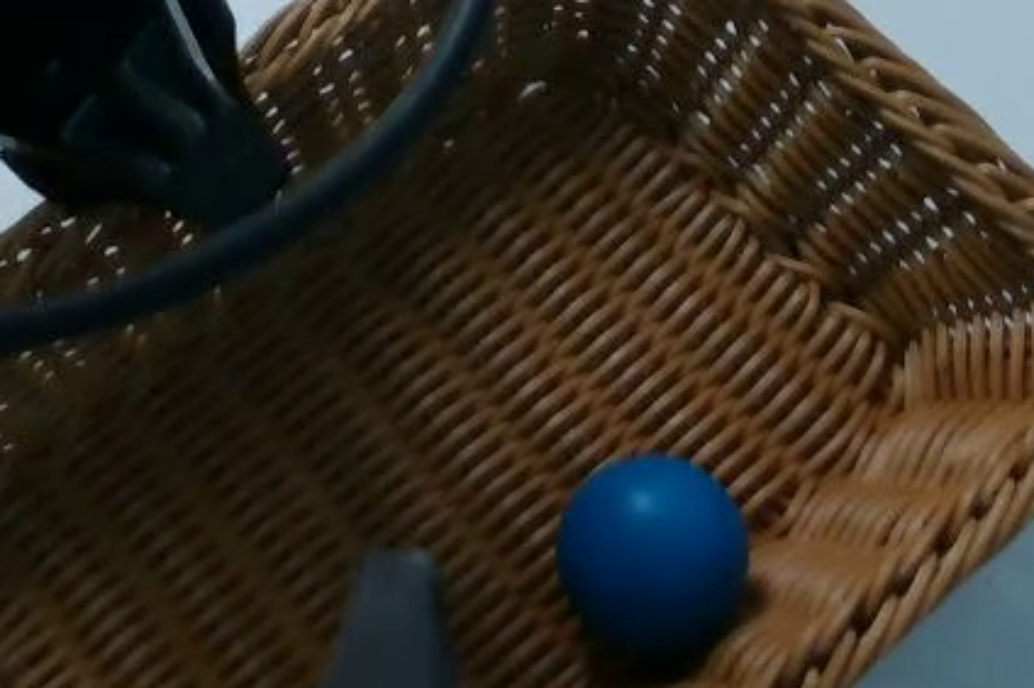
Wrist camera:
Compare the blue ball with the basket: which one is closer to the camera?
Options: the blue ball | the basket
the blue ball

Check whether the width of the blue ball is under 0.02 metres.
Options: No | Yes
No

